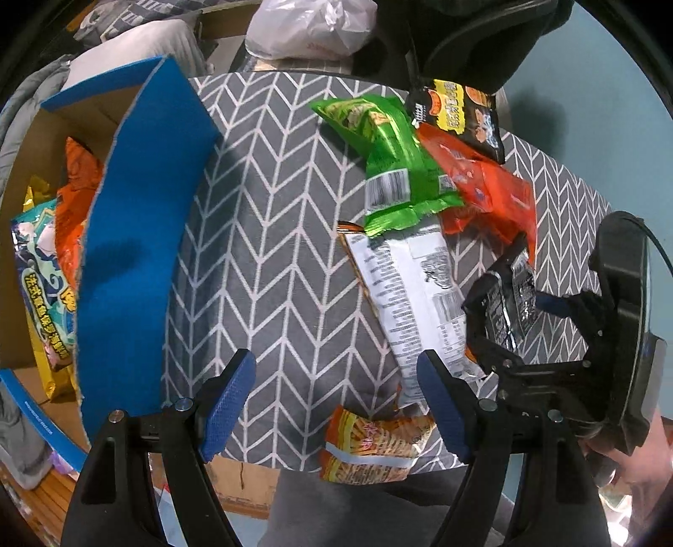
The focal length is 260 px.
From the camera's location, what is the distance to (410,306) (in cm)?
16.0

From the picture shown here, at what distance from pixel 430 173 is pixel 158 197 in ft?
0.591

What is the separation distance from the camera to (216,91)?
0.612 ft

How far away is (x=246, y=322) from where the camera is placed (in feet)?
0.634

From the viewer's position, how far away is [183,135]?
0.445 feet

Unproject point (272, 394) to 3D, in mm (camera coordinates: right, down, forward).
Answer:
(-52, 92, 195)

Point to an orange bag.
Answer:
(75, 197)

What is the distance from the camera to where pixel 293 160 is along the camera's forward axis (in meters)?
0.195

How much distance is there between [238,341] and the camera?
19.3 centimetres

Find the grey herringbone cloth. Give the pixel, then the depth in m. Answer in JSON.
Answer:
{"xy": [269, 252], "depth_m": 0.194}

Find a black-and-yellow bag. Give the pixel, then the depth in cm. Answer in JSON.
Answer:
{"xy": [462, 113], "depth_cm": 18.1}

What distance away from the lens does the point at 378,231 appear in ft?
0.521

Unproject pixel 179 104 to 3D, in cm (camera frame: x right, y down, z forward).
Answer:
(-10.1, -11.5, 11.5)

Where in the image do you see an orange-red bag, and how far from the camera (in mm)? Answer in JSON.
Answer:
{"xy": [488, 185], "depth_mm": 172}

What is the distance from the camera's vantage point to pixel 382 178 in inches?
5.83

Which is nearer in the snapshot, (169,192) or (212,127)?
(169,192)

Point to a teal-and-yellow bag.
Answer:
(42, 269)

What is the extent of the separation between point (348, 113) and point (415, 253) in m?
0.109

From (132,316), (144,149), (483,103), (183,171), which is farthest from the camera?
(483,103)

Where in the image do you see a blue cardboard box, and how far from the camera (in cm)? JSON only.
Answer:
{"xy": [139, 219], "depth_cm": 12.2}

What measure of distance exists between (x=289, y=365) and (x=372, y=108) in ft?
0.652

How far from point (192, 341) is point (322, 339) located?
0.110 metres

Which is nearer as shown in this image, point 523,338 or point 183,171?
point 183,171
